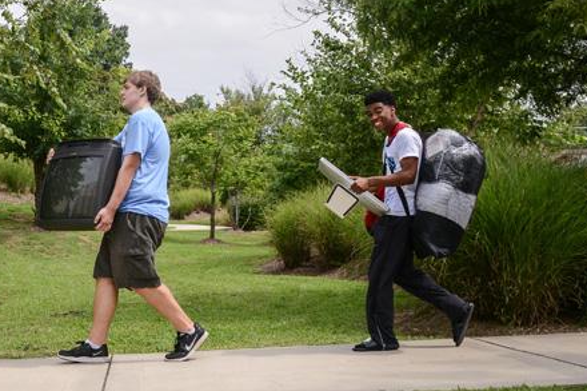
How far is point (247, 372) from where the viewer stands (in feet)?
19.6

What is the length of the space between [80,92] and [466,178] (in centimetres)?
2043

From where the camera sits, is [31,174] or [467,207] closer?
[467,207]

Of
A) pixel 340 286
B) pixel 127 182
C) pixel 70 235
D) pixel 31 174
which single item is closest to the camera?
pixel 127 182

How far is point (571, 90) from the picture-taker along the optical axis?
13257 mm

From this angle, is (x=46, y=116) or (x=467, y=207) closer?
(x=467, y=207)

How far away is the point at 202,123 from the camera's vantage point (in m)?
31.5

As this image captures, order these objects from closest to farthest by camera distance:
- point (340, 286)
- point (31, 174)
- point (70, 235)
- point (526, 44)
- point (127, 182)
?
1. point (127, 182)
2. point (526, 44)
3. point (340, 286)
4. point (70, 235)
5. point (31, 174)

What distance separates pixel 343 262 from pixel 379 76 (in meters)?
6.23

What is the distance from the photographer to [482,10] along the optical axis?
34.9 ft

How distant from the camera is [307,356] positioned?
6.60m

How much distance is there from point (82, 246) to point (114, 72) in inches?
324

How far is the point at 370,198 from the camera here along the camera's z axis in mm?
6666

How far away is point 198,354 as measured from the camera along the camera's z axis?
6.78m

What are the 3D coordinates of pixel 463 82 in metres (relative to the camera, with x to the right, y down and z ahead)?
(2.28, -1.52, 12.68)

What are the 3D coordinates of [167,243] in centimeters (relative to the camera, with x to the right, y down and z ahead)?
(-355, 135, 2665)

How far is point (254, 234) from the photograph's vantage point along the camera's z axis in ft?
116

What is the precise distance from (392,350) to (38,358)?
2.60 meters

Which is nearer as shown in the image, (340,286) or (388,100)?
(388,100)

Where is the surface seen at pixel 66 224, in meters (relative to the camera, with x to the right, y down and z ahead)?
(-1.53, 0.20, 6.34)

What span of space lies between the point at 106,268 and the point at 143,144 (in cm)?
89

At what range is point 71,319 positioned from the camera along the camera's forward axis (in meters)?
10.1

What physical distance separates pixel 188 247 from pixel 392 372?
19237 mm
